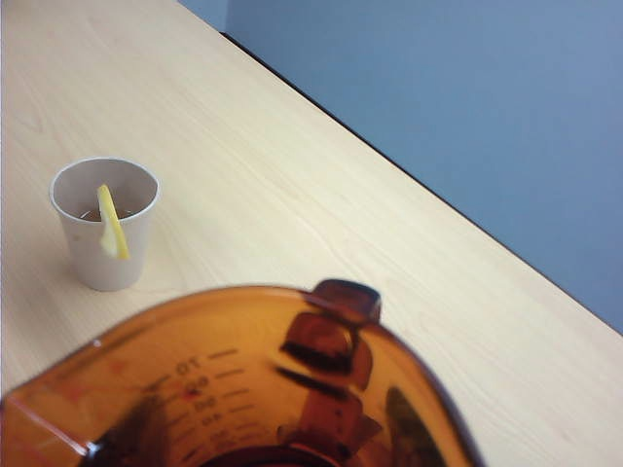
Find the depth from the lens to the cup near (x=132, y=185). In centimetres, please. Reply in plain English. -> Relative to the camera, the cup near (x=132, y=185) sits at a depth of 36.9 centimetres.
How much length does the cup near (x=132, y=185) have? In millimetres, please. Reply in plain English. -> Taking its longest dimension, the cup near (x=132, y=185) measures about 107 millimetres.
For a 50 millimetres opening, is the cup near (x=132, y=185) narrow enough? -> no
